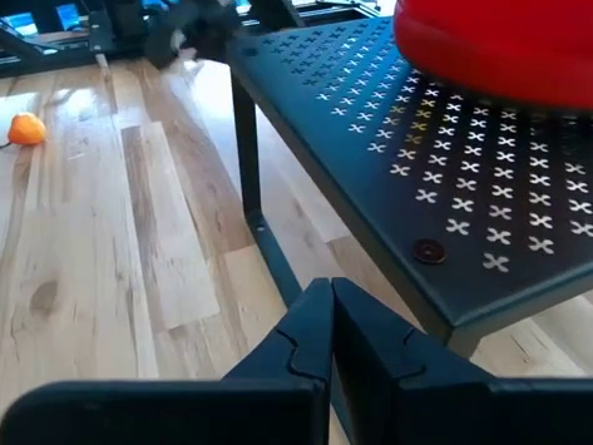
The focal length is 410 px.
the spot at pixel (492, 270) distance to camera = 4.3 inches
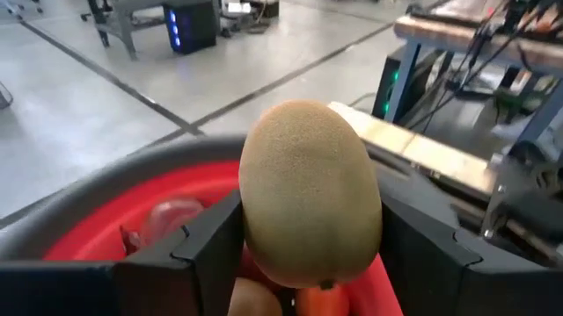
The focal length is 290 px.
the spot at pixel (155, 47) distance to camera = 127.1 inches
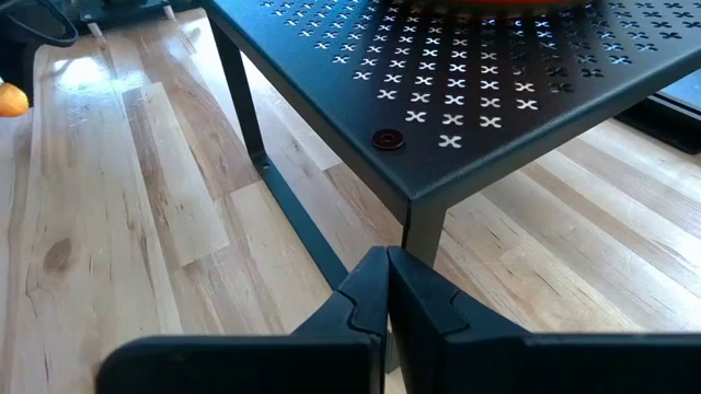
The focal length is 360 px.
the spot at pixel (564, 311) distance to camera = 7.9 inches
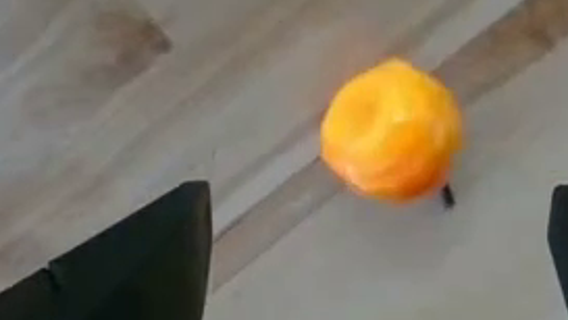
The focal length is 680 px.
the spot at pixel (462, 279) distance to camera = 7.8 inches
